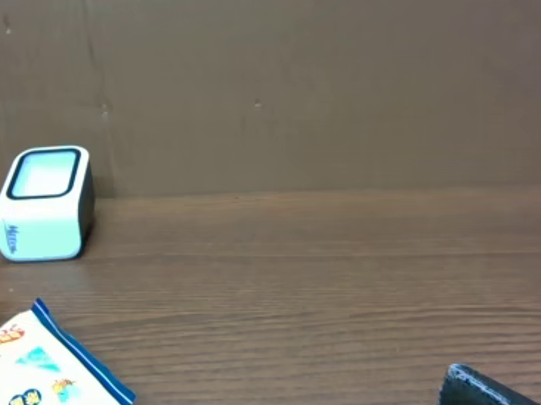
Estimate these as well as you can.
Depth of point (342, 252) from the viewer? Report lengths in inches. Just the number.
19.4
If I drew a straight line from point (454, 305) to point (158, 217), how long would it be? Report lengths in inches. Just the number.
13.1
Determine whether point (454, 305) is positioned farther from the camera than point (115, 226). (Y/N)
N.
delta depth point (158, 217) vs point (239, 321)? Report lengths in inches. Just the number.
7.0
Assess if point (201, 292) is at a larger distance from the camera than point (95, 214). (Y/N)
N.
